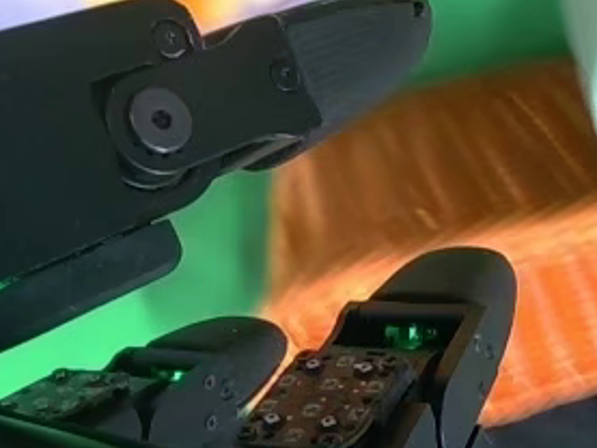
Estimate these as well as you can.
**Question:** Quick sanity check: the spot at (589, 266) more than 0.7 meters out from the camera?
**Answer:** Nope.

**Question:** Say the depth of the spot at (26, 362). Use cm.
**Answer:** Estimated at 38.7 centimeters.

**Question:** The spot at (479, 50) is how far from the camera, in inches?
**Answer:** Its depth is about 12.2 inches.

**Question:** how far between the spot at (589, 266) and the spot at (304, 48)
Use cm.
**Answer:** Around 37.5 centimeters.

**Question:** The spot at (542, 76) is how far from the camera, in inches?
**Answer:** It's 12.7 inches away.

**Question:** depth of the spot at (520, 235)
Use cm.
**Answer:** 25.3 centimeters, roughly.

